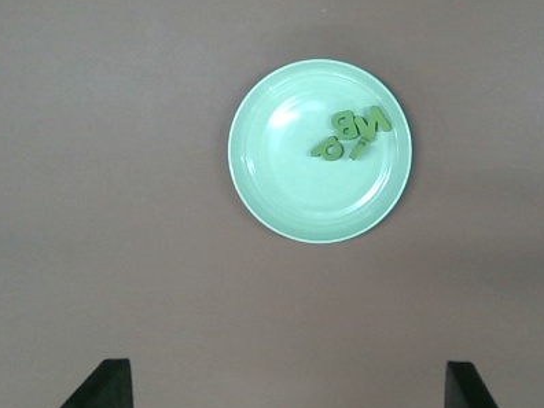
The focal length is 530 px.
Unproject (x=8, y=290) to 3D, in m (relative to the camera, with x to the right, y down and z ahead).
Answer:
(-0.316, 0.104, 0.674)

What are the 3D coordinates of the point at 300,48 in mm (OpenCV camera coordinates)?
(32, -172, 585)

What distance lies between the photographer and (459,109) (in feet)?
1.876

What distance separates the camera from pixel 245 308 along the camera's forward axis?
2.095ft

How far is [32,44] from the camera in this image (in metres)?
0.624

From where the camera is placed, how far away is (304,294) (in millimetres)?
627

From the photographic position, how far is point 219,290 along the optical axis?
0.639 m

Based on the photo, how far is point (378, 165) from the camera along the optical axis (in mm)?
584

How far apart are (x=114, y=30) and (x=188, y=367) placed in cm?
40.2

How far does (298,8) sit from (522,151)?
0.295 metres

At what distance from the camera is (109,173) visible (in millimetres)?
635

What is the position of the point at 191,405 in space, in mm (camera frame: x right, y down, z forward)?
(-97, 246, 667)

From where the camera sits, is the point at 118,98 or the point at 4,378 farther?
the point at 4,378

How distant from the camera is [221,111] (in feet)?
1.992

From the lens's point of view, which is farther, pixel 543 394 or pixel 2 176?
pixel 2 176

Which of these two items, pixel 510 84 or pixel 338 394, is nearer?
pixel 510 84

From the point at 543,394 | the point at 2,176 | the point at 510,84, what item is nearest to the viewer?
the point at 510,84

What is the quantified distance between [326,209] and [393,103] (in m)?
0.139

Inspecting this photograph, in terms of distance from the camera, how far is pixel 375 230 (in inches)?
23.79

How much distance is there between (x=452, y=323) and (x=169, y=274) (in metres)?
0.337

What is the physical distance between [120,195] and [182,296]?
138 millimetres

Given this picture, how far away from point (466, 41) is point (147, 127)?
36.9cm

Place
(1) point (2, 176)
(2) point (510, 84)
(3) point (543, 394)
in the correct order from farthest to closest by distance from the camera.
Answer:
(1) point (2, 176)
(3) point (543, 394)
(2) point (510, 84)
